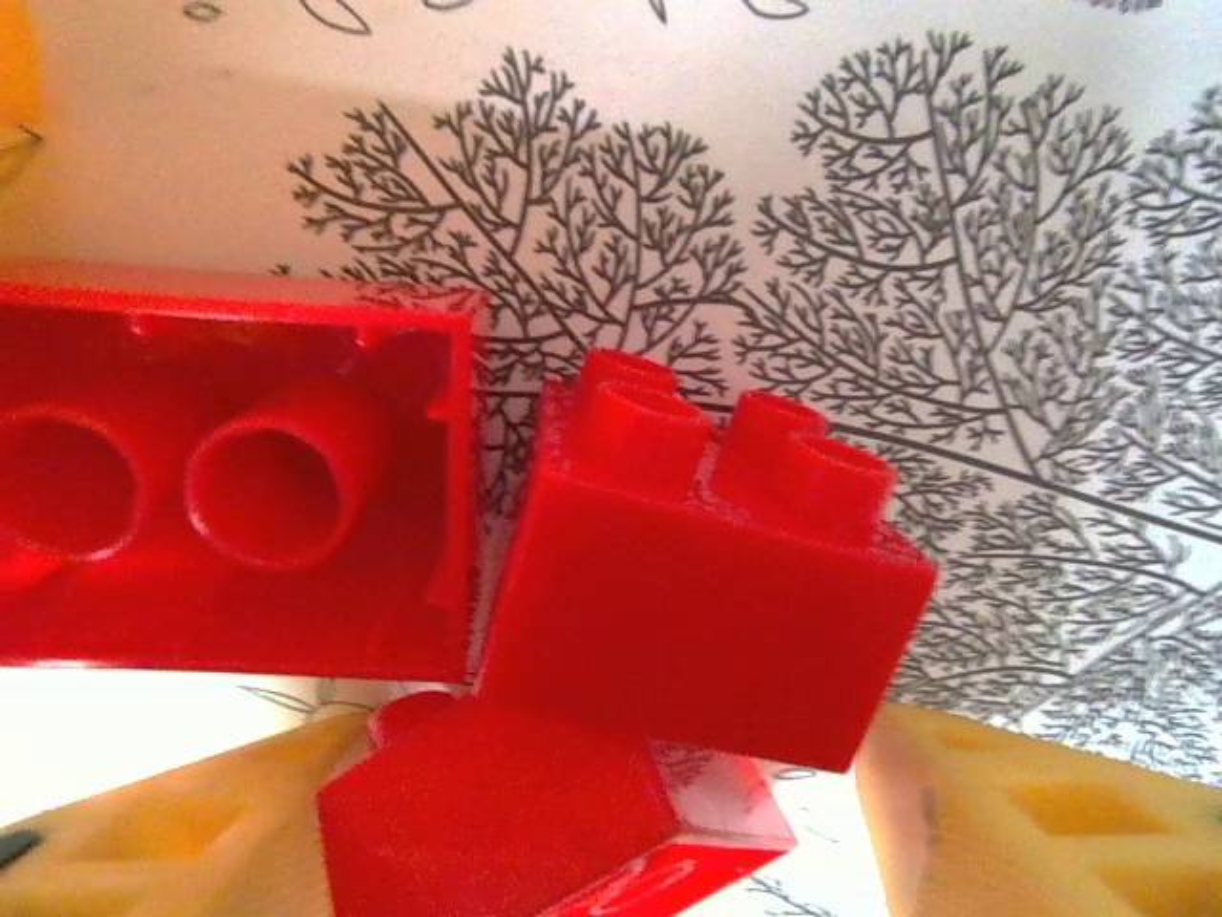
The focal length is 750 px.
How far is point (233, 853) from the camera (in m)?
0.060
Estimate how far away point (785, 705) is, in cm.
5.9
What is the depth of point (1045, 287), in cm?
8.1
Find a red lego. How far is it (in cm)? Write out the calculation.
Location: (711, 591)
Opposite edges: (522, 519), (919, 610)
Size in the image = √((919 - 522)² + (610 - 519)²) = 407 px
True size ≈ 3.1 cm
Depth = focal length · true size / size in the image = 750 · 3.1 / 407 = 5.7 cm
